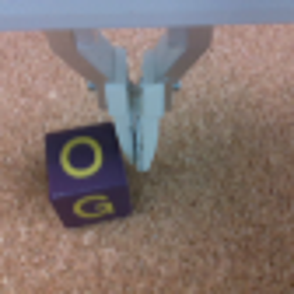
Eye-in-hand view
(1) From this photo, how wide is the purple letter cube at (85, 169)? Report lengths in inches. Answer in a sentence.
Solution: That'd be about 1.2 inches.
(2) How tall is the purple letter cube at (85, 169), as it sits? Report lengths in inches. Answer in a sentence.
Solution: Its top is 1.3 inches up.
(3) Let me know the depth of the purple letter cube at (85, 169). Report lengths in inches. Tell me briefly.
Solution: Approximately 6.5 inches.
